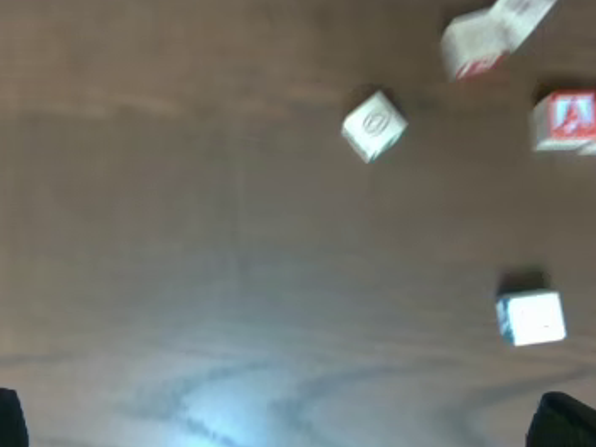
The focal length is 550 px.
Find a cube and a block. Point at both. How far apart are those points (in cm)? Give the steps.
Cube: at (564, 113), depth ≈ 35.3 cm
Block: at (373, 125), depth ≈ 36.7 cm
Difference across the image ≈ 12.2 cm
Depth difference = 36.7 - 35.3 = 1.4 cm
Total distance = √(difference across the image² + depth difference²) = √(12.2² + 1.4²) = 12.3 cm
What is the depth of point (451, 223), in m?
0.39
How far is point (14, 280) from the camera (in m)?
0.42
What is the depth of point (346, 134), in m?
0.39
